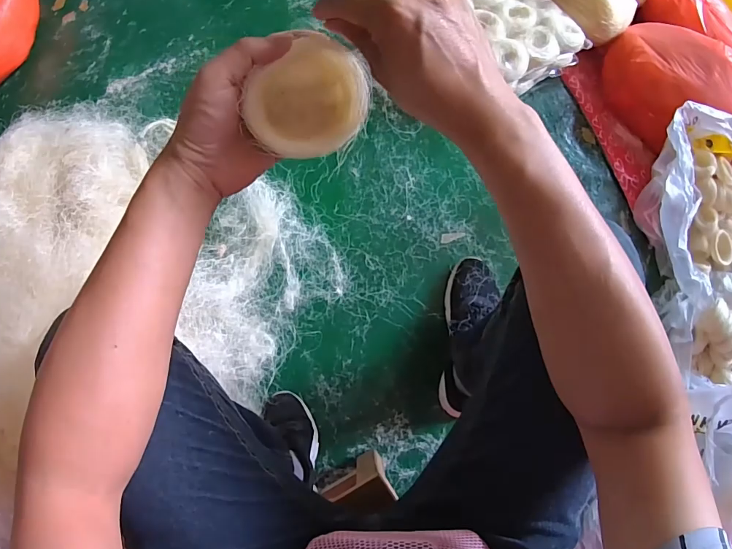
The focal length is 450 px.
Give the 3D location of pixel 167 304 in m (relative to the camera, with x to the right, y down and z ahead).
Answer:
(-0.134, 0.020, 0.283)

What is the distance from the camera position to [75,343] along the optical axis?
0.776ft

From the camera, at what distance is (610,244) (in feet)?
0.871

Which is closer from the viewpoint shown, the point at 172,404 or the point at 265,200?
the point at 172,404

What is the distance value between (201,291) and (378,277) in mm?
333

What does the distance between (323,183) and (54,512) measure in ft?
2.550

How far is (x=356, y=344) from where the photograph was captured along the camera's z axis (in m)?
0.826

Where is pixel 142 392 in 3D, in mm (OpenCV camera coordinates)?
(-144, 77, 259)

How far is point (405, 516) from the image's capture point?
41.1cm

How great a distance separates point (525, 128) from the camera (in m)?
0.254

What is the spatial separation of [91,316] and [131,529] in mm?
212

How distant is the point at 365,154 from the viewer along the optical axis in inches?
35.61

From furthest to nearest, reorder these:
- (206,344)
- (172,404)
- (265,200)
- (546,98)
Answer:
(546,98)
(265,200)
(206,344)
(172,404)

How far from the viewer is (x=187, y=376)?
353mm

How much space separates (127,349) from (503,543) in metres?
0.352

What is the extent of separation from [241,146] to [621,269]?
0.896ft

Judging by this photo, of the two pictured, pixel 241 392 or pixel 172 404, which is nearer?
pixel 172 404

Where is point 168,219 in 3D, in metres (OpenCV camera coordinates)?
(-0.132, -0.039, 0.282)

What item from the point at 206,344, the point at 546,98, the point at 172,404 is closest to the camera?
the point at 172,404

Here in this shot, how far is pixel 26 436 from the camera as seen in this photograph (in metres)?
0.211

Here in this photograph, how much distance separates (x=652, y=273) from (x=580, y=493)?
30.73 inches

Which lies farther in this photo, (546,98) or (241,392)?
(546,98)

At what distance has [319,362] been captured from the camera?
2.679 ft
